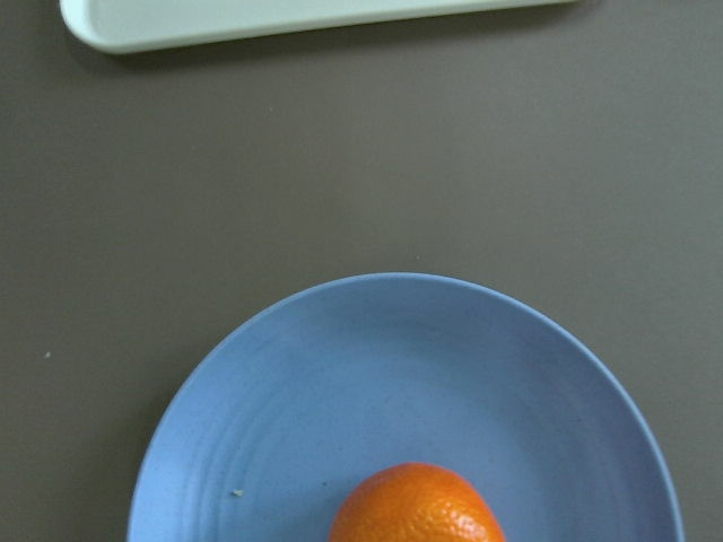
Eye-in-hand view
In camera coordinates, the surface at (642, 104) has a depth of 0.269 m.
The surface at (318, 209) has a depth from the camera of 0.270 m.
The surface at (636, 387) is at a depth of 0.243 m.
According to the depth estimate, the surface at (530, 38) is 0.280 m from the camera.
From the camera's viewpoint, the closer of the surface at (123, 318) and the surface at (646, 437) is the surface at (646, 437).
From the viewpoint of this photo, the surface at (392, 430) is 0.243 m away.
